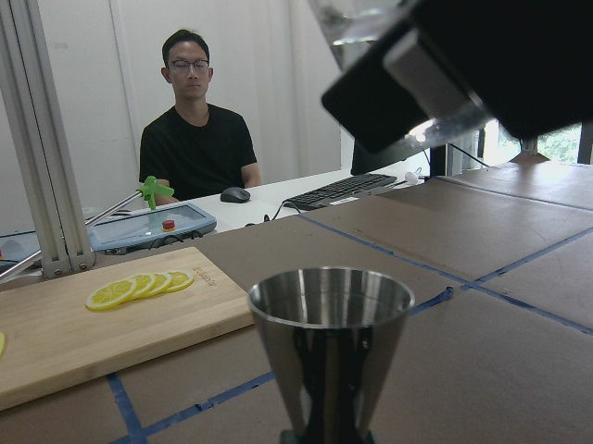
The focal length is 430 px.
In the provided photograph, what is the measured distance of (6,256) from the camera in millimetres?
917

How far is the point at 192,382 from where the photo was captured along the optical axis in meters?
0.378

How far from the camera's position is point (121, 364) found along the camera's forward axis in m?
0.398

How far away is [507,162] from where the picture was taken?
1207 mm

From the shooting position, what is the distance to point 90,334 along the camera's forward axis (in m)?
0.432

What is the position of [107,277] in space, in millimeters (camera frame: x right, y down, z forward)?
(-249, 69, 564)

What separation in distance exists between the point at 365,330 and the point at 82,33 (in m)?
2.563

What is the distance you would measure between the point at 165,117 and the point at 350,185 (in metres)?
0.840

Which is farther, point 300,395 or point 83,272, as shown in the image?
point 83,272

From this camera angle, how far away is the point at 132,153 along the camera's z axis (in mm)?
2460

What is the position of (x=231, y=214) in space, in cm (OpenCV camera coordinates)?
(-18.8, -2.9, 123.0)

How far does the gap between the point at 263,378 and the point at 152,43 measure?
2.436m

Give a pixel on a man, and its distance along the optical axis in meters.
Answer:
(196, 129), 1.745 meters

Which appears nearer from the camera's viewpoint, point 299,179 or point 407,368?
point 407,368

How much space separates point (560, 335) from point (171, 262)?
0.470 meters

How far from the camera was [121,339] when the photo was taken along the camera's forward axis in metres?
0.420

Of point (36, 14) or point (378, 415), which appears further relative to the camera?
point (36, 14)

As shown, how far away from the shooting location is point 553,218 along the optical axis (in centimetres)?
73.4
